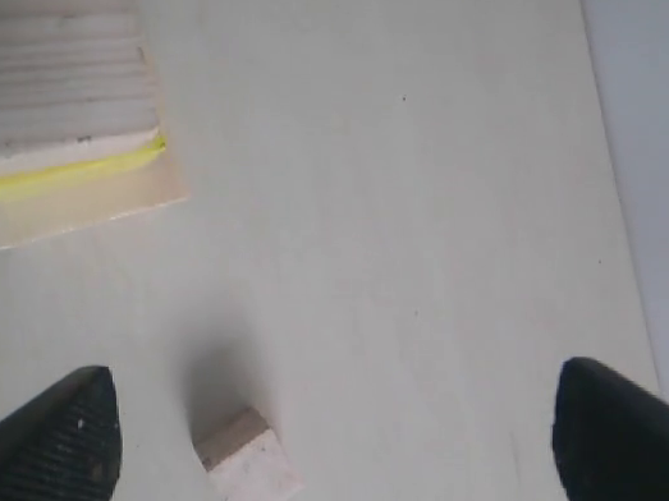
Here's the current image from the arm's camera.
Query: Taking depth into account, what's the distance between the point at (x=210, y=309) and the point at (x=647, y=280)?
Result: I get 32.1 cm.
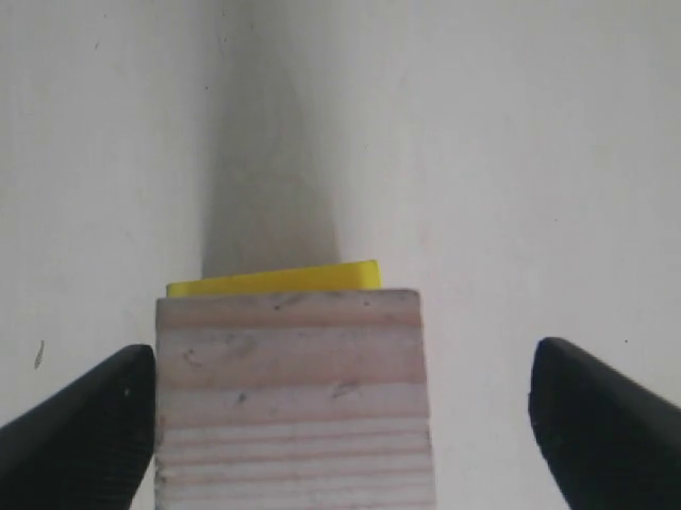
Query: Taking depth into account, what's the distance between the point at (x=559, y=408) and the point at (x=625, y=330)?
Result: I get 25.0 cm.
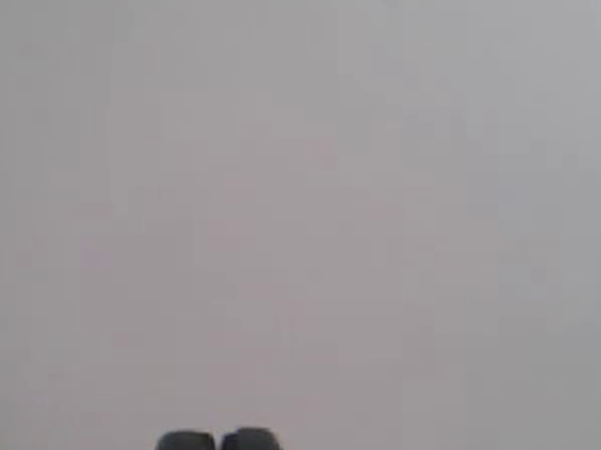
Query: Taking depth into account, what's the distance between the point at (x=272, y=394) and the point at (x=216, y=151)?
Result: I get 17.1 cm.
